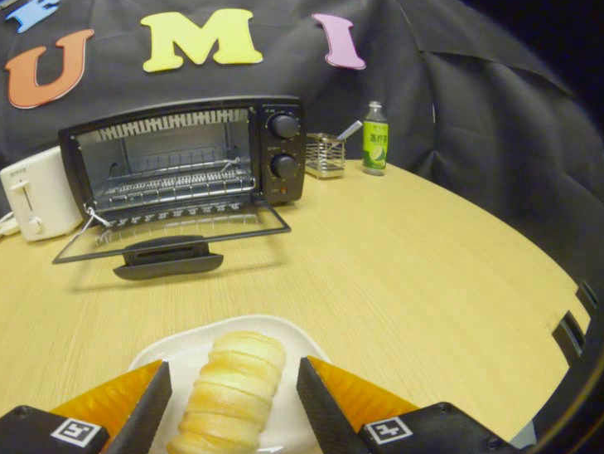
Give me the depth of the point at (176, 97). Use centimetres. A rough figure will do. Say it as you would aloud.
sixty centimetres

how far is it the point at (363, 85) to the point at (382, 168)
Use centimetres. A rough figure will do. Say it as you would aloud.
forty-five centimetres

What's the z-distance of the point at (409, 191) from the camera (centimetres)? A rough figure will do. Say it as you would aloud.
fifty-three centimetres

